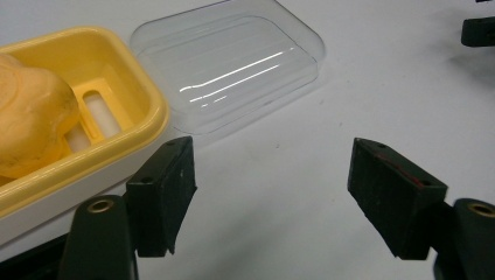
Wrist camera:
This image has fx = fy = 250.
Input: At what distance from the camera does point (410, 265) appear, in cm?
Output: 19.2
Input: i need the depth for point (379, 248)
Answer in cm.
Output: 19.7
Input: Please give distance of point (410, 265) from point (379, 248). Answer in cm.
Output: 2.4
